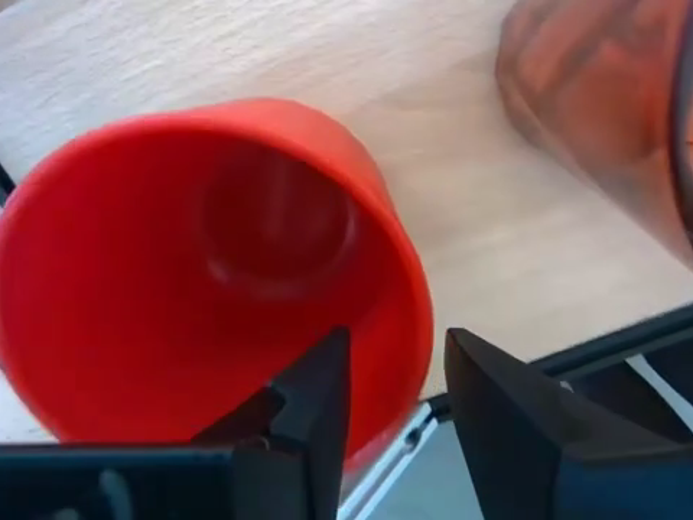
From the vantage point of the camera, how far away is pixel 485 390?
7.8 cm

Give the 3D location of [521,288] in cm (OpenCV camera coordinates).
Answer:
(7.9, 1.3, 20.9)

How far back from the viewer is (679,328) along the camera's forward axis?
8.72 inches

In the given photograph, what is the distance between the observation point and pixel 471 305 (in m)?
0.213

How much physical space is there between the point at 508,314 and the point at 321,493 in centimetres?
16.7

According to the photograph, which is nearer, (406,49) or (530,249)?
(406,49)

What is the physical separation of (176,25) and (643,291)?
222 millimetres

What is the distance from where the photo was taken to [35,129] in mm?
180

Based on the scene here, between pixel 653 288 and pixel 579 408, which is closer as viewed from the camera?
pixel 579 408

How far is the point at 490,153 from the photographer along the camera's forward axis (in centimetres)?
18.2

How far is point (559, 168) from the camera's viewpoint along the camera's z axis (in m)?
0.185

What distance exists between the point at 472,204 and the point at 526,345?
0.079 meters

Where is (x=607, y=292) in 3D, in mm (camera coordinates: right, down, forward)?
(119, 15, 210)

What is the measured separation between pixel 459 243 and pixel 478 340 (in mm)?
109

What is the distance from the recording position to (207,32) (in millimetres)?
165

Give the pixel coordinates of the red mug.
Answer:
(210, 275)

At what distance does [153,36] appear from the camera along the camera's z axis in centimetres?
16.6
